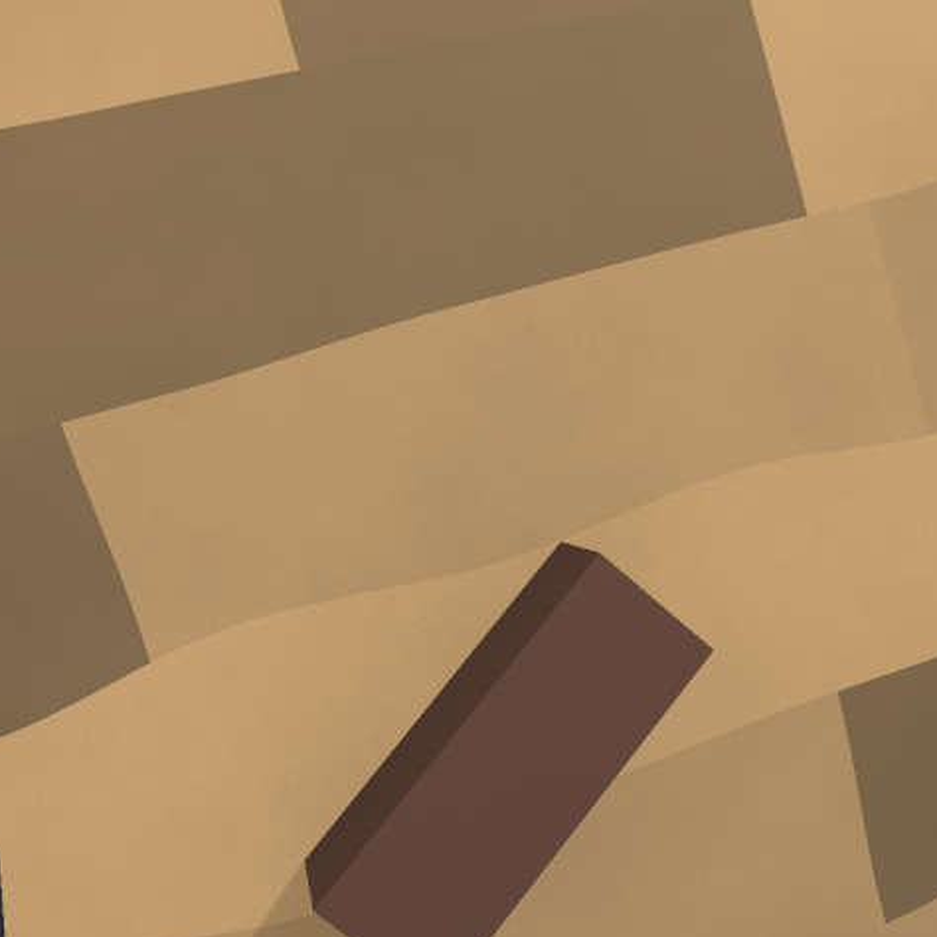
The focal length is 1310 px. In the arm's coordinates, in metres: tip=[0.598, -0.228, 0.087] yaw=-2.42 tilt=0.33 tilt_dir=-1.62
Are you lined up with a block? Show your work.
Block: pixel (505, 760)
Spot straight below the gripper: (360, 658)
Gap right in the image ~ 0.021 m
Gap up in the image ~ -0.012 m
Image right, in the arm's axes = (cos(yaw), sin(yaw)) = (cos(-2.42), sin(-2.42)) = (-0.751, -0.661)
Image up, in the arm's axes = (-sin(yaw), cos(yaw)) = (0.661, -0.751)
Move = gap right * image right + gap up * image up = 0.021 * (-0.751, -0.661) + (-0.012) * (0.661, -0.751) = (-0.024, -0.005) m
Goal = tip + move = (0.598, -0.228) + (-0.024, -0.005) = (0.574, -0.233) m
Length of the move = sqrt((-0.024)**2 + (-0.005)**2) = 0.025 m
Lined up (within 0.02 m)? 0.025 >= 0.02, so no
